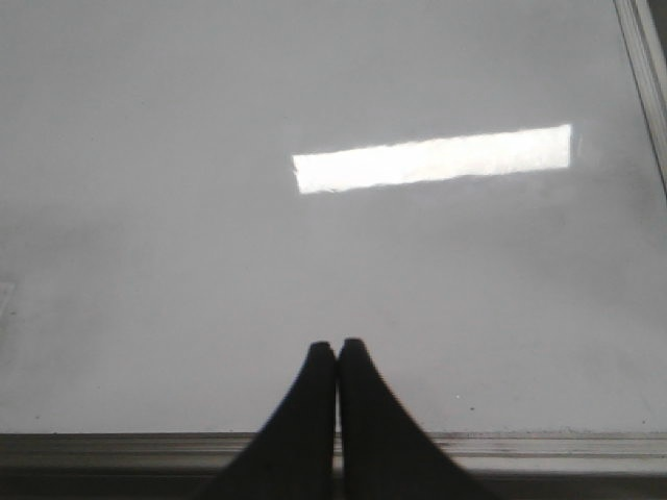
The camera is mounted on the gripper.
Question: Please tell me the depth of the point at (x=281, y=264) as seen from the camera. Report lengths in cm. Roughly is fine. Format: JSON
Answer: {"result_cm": 30}

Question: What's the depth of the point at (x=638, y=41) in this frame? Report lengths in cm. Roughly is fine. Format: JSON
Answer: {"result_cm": 32}

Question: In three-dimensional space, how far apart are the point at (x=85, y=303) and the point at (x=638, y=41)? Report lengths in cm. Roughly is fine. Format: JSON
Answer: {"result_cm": 37}

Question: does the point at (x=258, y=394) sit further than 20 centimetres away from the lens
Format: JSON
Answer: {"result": true}

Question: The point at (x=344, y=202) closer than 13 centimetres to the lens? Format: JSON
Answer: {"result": false}

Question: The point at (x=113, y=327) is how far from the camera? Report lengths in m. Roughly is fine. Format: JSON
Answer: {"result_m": 0.30}

